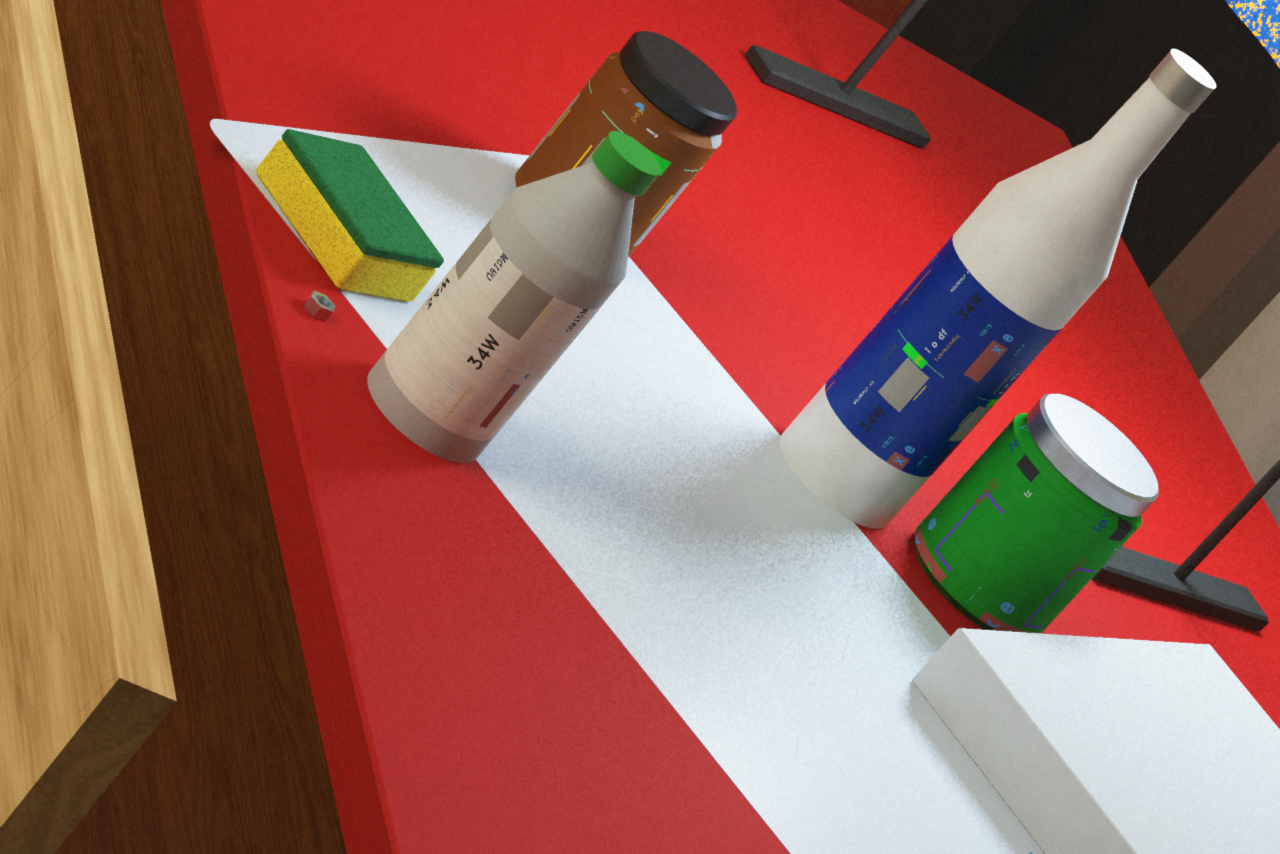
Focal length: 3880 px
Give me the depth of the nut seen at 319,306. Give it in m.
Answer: 1.86 m.
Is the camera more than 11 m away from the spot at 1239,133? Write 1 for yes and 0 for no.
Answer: 0
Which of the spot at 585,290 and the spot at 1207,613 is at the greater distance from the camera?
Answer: The spot at 1207,613.
